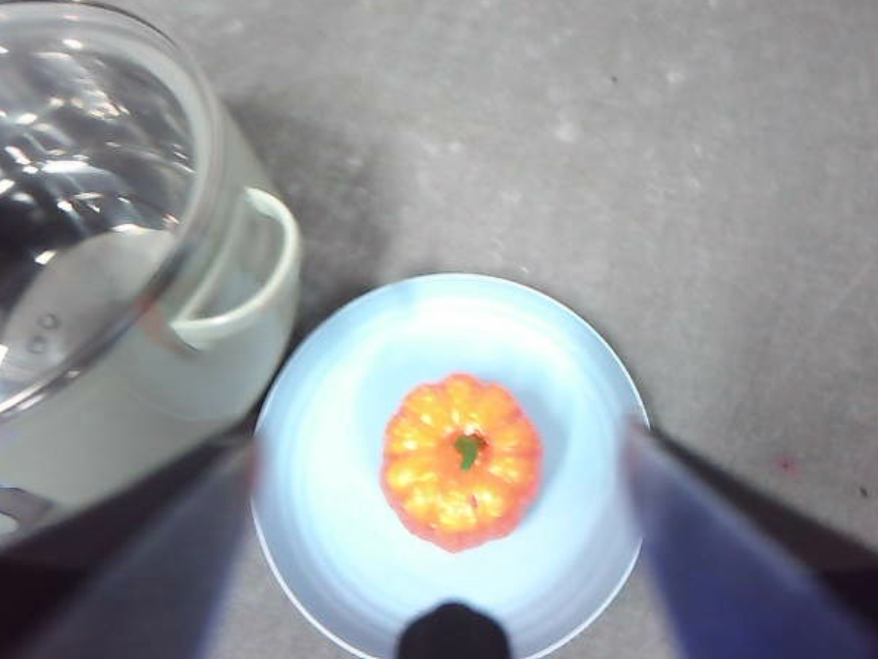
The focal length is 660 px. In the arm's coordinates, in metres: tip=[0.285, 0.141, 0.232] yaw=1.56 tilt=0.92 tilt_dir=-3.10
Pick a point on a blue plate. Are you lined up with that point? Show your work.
Blue plate: pixel (346, 560)
Spot straight below the gripper: (466, 591)
Error right in the image ≈ -0.059 m
Error up in the image ≈ 0.014 m
Image right, in the arm's axes = (cos(yaw), sin(yaw)) = (cos(1.56), sin(1.56)) = (0.011, 1.000)
Image up, in the arm's axes = (-sin(yaw), cos(yaw)) = (-1.000, 0.011)
Move = error right × image right + error up × image up = -0.059 × (0.011, 1.000) + 0.014 × (-1.000, 0.011) = (-0.015, -0.059) m
New position = tip + move = (0.285, 0.141) + (-0.015, -0.059) = (0.270, 0.082) m
Distance to move = √((-0.015)² + (-0.059)²) = 0.061 m
Lined up (within 0.02 m)? 0.061 ≥ 0.02, so no
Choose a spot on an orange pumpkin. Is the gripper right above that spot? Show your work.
Orange pumpkin: pixel (463, 453)
Spot straight below the gripper: (466, 591)
Error right in the image ≈ 0.000 m
Error up in the image ≈ 0.048 m
Image right, in the arm's axes = (cos(yaw), sin(yaw)) = (cos(1.56), sin(1.56)) = (0.011, 1.000)
Image up, in the arm's axes = (-sin(yaw), cos(yaw)) = (-1.000, 0.011)
Move = error right × image right + error up × image up = 0.000 × (0.011, 1.000) + 0.048 × (-1.000, 0.011) = (-0.048, 0.001) m
New position = tip + move = (0.285, 0.141) + (-0.048, 0.001) = (0.237, 0.142) m
Distance to move = √((-0.048)² + 0.001²) = 0.048 m
Lined up (within 0.02 m)? 0.048 ≥ 0.02, so no
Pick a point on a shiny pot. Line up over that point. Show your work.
Shiny pot: pixel (133, 245)
Spot straight below the gripper: (466, 591)
Error right in the image ≈ -0.200 m
Error up in the image ≈ 0.191 m
Image right, in the arm's axes = (cos(yaw), sin(yaw)) = (cos(1.56), sin(1.56)) = (0.011, 1.000)
Image up, in the arm's axes = (-sin(yaw), cos(yaw)) = (-1.000, 0.011)
Move = error right × image right + error up × image up = -0.200 × (0.011, 1.000) + 0.191 × (-1.000, 0.011) = (-0.193, -0.198) m
New position = tip + move = (0.285, 0.141) + (-0.193, -0.198) = (0.092, -0.057) m
Distance to move = √((-0.193)² + (-0.198)²) = 0.277 m
Lined up to begin with (within 0.02 m)? 0.277 ≥ 0.02, so no
